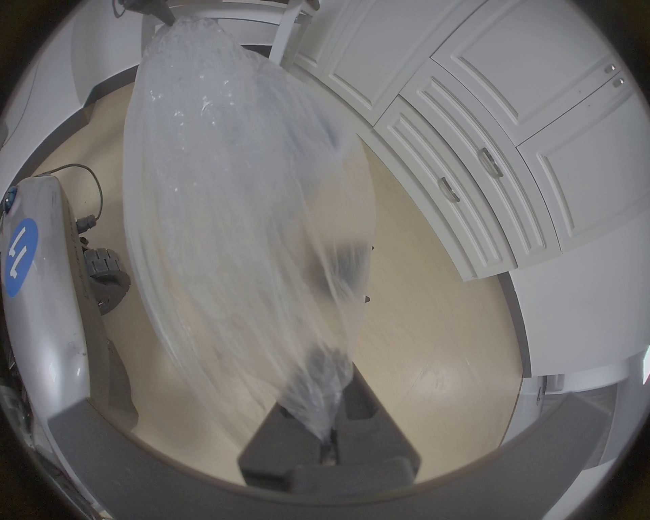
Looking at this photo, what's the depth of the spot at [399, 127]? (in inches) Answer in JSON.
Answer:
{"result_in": 21.4}
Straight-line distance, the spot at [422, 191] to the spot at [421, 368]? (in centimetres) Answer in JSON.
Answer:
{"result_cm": 65.1}
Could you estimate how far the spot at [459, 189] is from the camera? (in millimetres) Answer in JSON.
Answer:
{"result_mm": 511}
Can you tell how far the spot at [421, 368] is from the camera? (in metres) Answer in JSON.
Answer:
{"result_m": 0.455}
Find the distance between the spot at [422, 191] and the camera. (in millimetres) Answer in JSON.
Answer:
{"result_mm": 635}
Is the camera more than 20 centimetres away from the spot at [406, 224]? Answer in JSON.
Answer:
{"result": true}
